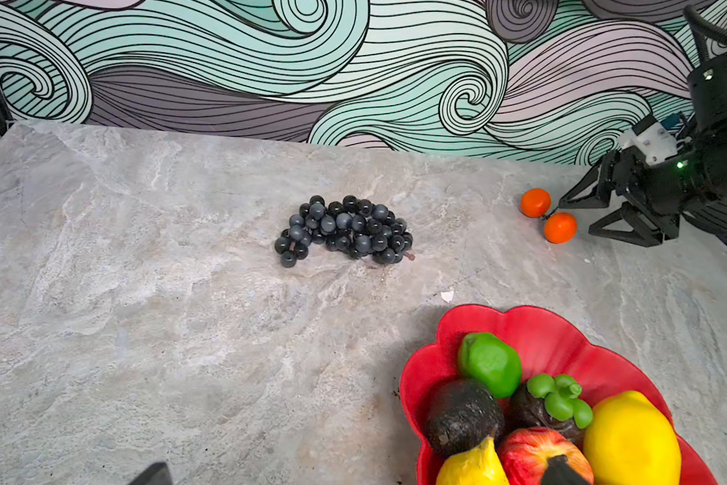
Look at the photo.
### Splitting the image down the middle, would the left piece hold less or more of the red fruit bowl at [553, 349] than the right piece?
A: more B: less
B

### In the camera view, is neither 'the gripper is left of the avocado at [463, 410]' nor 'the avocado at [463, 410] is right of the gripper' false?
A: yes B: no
A

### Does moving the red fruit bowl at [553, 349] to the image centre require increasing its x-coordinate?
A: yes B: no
B

